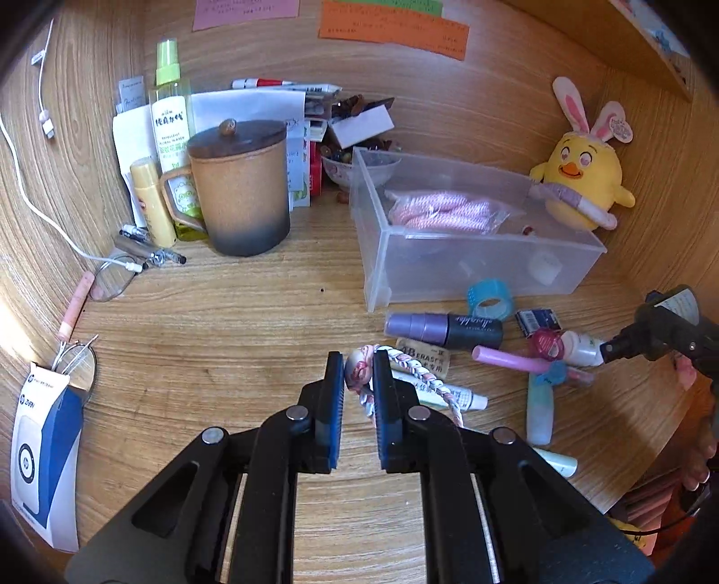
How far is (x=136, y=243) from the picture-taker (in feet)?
0.765

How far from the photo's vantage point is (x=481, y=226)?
160 mm

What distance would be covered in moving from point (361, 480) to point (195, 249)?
25.9 cm

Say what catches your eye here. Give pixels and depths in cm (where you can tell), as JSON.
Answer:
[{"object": "desk", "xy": [225, 324], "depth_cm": 19.5}, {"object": "braided cord", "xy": [420, 378]}]

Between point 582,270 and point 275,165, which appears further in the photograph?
point 582,270

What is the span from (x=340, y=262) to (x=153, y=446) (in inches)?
8.64

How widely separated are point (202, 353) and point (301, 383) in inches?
3.06

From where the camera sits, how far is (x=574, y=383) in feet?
0.567

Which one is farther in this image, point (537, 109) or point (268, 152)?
point (537, 109)

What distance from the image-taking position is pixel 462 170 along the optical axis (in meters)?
0.294

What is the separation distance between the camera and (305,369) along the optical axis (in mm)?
178

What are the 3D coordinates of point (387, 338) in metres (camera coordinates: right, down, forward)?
(0.021, 0.035, 0.202)

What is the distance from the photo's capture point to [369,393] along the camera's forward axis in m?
0.121

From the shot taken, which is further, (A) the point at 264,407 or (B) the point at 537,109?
(B) the point at 537,109

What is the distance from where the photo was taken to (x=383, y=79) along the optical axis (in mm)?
300

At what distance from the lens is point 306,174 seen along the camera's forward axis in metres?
0.291

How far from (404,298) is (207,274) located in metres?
0.178

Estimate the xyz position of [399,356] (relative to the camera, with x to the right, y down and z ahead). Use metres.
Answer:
(0.021, 0.033, 0.137)
